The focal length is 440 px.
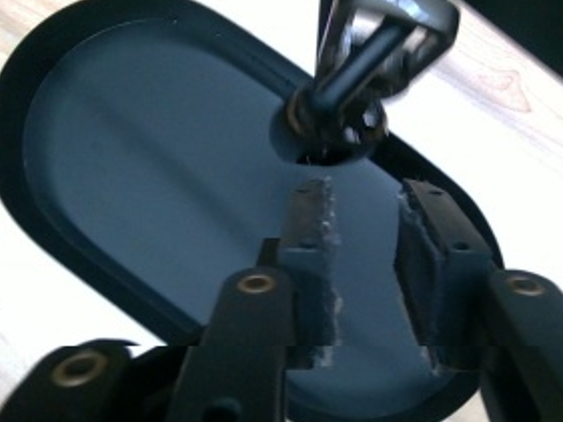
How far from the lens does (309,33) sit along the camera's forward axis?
26.5 centimetres

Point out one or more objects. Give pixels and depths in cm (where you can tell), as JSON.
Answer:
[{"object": "tray floor", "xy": [155, 163], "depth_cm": 26.1}, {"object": "shiny metal ring", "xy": [397, 23]}, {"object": "post", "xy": [353, 77]}]

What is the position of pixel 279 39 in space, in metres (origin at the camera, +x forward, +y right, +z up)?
(0.266, -0.001, 0.106)

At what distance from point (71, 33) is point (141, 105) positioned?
5.3 cm

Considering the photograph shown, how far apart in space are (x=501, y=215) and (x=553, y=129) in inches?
2.57

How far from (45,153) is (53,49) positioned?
0.059 meters

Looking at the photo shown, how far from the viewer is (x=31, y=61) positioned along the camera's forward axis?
24.9 centimetres

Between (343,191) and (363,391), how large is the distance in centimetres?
11.4

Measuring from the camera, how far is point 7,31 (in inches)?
10.80

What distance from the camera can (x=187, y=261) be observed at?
0.836 ft

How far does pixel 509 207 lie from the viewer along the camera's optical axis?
0.819 ft

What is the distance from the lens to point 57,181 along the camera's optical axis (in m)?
0.263

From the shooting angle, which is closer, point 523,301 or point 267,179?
point 523,301

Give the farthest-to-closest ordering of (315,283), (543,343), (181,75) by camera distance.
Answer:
(181,75)
(315,283)
(543,343)

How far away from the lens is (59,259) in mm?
259

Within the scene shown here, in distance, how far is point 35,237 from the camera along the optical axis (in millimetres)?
259

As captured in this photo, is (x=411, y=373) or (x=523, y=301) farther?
(x=411, y=373)

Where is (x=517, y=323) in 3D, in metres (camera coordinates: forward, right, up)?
(0.060, 0.034, -0.016)
